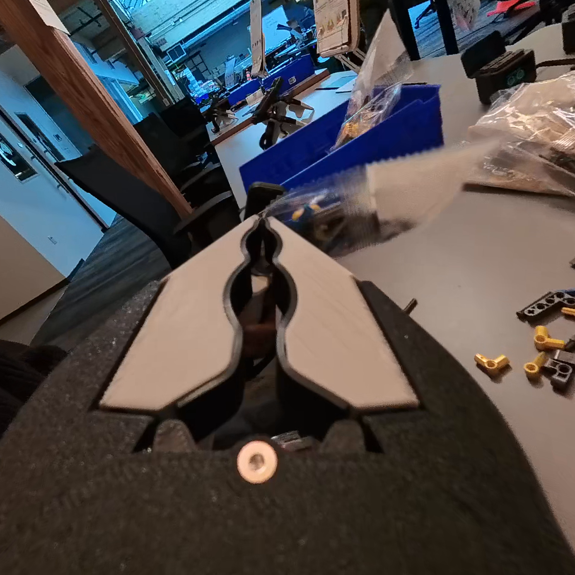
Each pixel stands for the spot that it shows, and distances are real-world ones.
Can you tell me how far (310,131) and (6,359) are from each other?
0.567 metres

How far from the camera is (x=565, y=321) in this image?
257mm

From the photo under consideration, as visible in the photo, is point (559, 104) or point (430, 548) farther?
point (559, 104)

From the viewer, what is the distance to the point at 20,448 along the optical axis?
0.190 feet

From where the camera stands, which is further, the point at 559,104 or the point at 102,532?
the point at 559,104

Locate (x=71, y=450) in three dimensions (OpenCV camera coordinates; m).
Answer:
(-0.038, 0.027, 0.059)

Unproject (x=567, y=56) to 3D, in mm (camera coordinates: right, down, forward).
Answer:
(457, -385, 540)

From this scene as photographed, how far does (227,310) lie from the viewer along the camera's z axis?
0.282 ft

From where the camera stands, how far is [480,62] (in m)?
0.538

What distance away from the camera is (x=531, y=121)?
13.40 inches

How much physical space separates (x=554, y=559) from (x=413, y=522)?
2.0cm

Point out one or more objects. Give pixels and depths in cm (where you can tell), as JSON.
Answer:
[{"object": "bag", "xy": [343, 211], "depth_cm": 15.0}, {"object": "blue bin", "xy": [321, 146]}, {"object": "table", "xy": [450, 284], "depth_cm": 32.5}]

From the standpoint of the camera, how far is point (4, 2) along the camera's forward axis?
1.199 meters

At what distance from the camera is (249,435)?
42.5 cm

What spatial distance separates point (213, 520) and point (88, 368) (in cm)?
4.1

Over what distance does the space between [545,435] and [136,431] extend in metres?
0.244

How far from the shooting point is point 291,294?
3.73 inches
